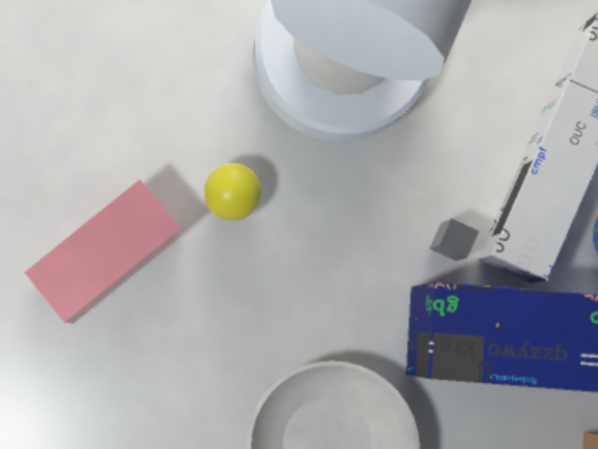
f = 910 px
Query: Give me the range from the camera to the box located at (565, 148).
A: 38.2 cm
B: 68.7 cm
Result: B: 68.7 cm
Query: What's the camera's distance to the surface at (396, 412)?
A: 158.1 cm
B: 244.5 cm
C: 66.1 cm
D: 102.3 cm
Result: C: 66.1 cm
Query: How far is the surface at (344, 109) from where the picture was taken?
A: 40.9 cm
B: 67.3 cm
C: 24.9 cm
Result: B: 67.3 cm
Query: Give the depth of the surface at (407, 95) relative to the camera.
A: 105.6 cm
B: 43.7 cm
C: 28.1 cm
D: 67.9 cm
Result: D: 67.9 cm
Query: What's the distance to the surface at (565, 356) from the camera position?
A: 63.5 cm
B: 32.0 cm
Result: A: 63.5 cm
